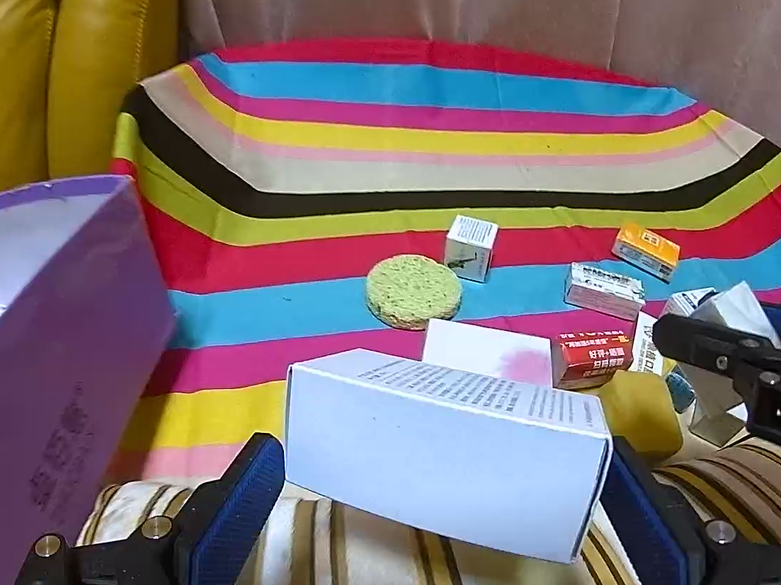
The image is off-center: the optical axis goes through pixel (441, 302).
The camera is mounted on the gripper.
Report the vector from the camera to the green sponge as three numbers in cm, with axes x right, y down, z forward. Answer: (-2.1, -2.1, 35.1)
